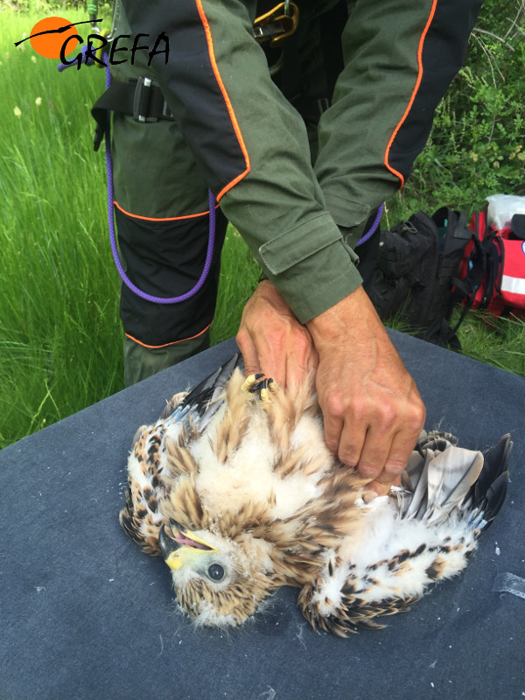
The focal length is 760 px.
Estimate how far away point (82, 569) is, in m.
1.033
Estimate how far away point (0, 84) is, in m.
2.222
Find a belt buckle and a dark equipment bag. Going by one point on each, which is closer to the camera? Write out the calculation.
Belt buckle: at (143, 101), depth ≈ 122.4 cm
Dark equipment bag: at (419, 273), depth ≈ 187.6 cm
Compare the depths: 122.4 < 187.6
Closer to the camera: belt buckle
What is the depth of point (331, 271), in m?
1.028
